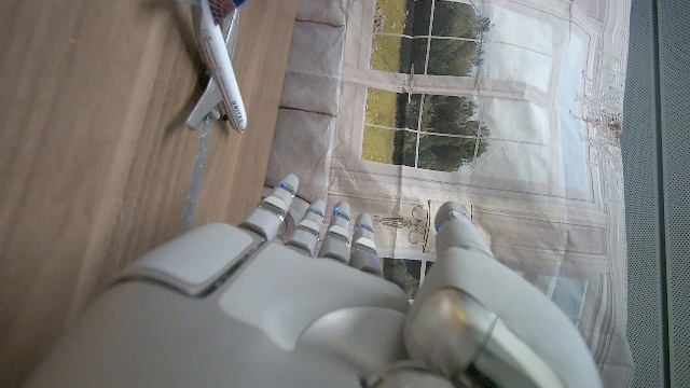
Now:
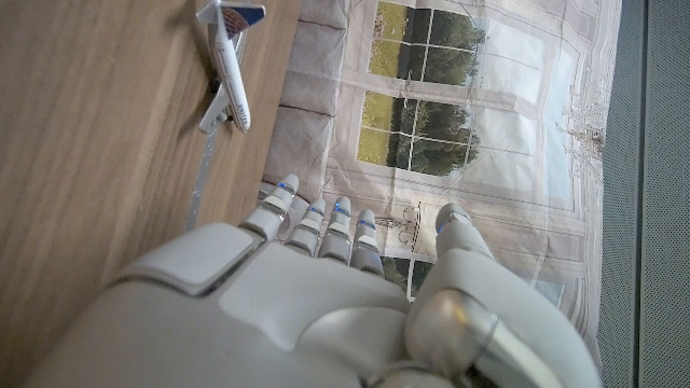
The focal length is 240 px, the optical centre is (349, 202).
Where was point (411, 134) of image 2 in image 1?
[416, 129]
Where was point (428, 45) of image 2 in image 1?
[430, 37]
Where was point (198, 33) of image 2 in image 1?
[182, 20]
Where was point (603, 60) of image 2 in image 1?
[616, 42]
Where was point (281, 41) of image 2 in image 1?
[279, 40]
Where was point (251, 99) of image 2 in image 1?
[248, 99]
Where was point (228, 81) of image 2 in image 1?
[218, 74]
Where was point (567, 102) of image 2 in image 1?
[580, 88]
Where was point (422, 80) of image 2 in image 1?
[425, 73]
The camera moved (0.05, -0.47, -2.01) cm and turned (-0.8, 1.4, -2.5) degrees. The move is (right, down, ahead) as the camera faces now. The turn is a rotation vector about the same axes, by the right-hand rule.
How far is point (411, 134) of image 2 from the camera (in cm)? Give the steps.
Same point in image 1: (416, 129)
Lens distortion: small
Corrected for the turn = (416, 129) rotated by (0.8, -1.4, 2.5) degrees = (413, 129)
Shift in y = 129 - 134 = -5 px, too small to triangulate
Depth ≈ 56.1 cm
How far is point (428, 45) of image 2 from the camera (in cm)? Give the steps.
Same point in image 1: (430, 37)
Lens distortion: small, but non-square pixels can throw off triangulation
Depth ≈ 55.2 cm
